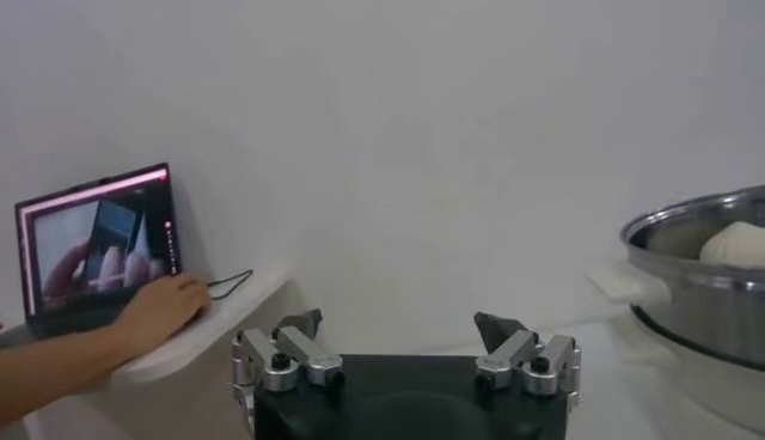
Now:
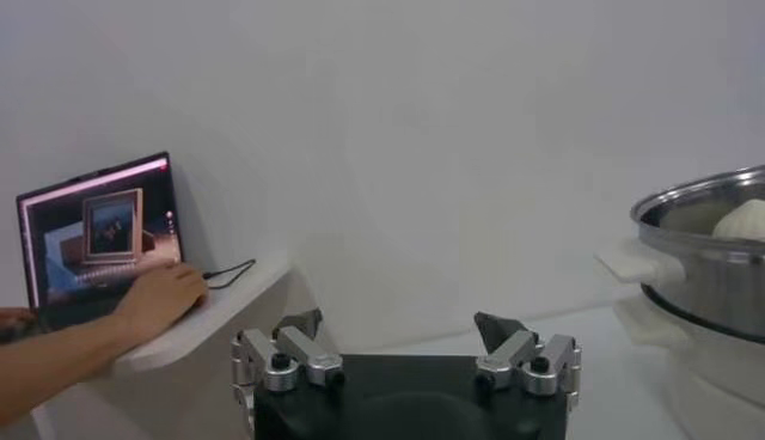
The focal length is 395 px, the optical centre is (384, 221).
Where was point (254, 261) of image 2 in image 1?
[251, 271]
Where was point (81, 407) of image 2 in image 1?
[74, 416]
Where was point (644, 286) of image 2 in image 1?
[633, 306]
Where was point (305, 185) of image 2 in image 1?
[304, 198]
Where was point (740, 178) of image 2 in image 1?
[724, 201]
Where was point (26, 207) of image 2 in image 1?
[25, 215]
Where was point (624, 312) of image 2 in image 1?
[614, 331]
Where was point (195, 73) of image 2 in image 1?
[197, 86]
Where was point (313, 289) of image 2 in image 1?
[311, 300]
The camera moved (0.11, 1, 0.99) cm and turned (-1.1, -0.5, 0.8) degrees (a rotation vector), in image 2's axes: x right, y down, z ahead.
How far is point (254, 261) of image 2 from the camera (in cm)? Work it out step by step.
Match in image 1: (251, 271)
Lens distortion: small
Without the rotation = (251, 271) rotated by (1.1, 0.5, -0.8) degrees = (256, 265)
Disparity in y = 265 - 261 = 4 px, too small to triangulate
Depth by eye ≈ 74.4 cm
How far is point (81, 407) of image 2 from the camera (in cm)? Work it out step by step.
Match in image 1: (74, 416)
Lens distortion: small
Without the rotation = (74, 416) rotated by (1.1, 0.5, -0.8) degrees = (85, 410)
Disparity in x = 85 - 81 = 4 px, too small to triangulate
Depth by eye ≈ 86.1 cm
